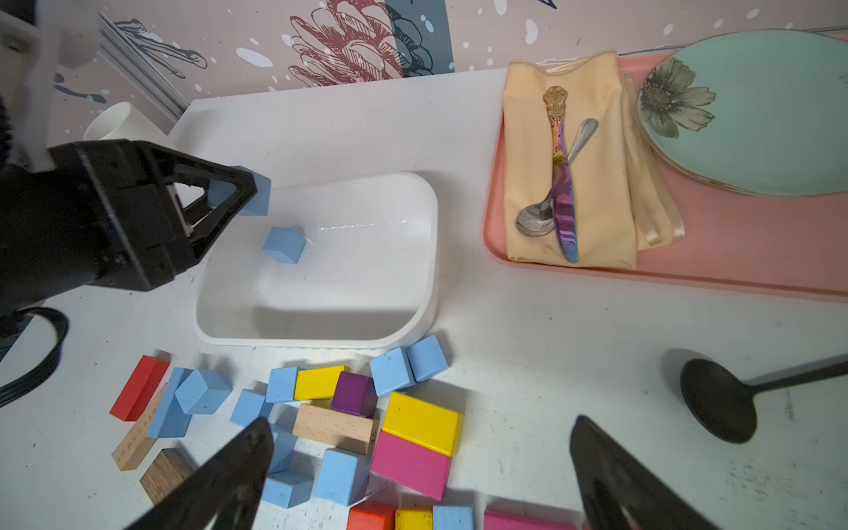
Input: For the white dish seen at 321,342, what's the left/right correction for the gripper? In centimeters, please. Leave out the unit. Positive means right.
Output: -8
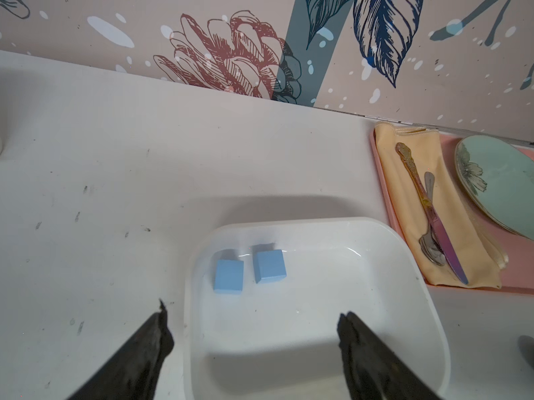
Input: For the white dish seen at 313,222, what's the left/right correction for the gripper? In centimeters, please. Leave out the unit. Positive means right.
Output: 7
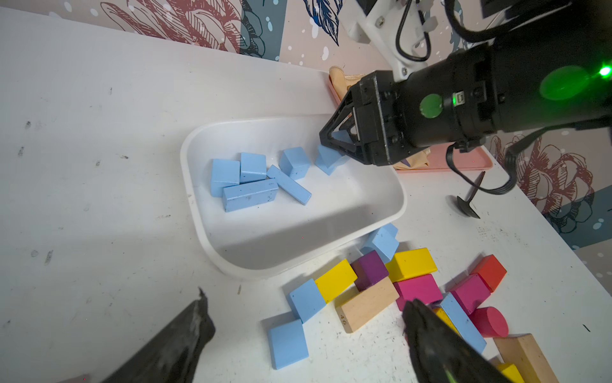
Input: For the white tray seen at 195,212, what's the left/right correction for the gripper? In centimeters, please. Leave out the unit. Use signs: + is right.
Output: -9
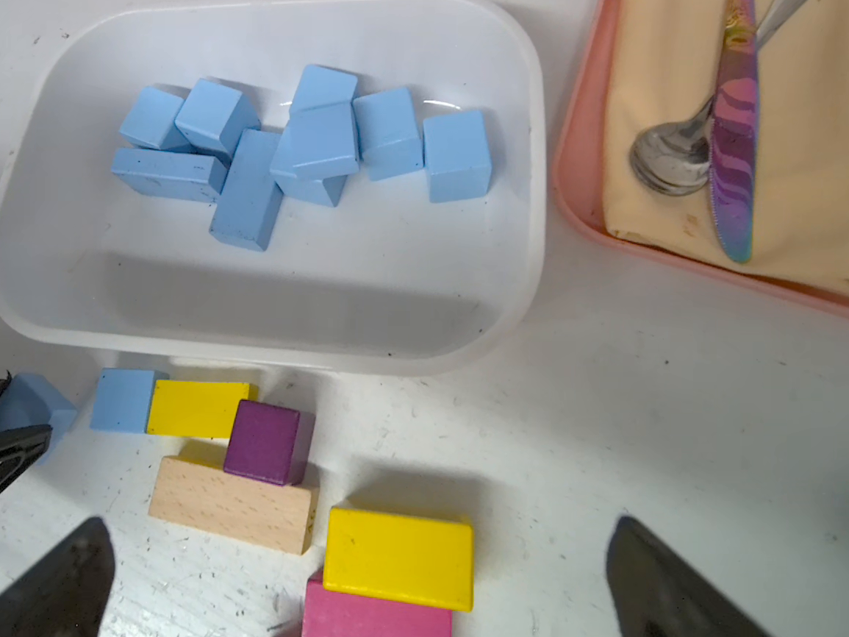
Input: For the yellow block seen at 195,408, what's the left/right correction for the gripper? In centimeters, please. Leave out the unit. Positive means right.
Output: -8
